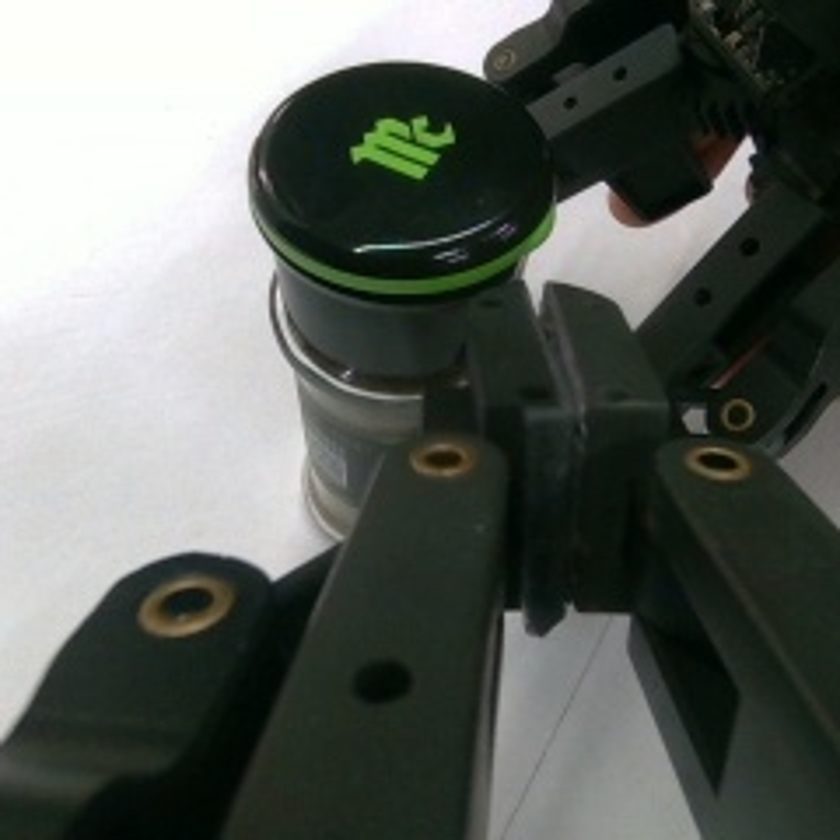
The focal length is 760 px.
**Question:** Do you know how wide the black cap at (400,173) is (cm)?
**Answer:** Around 3.9 cm.

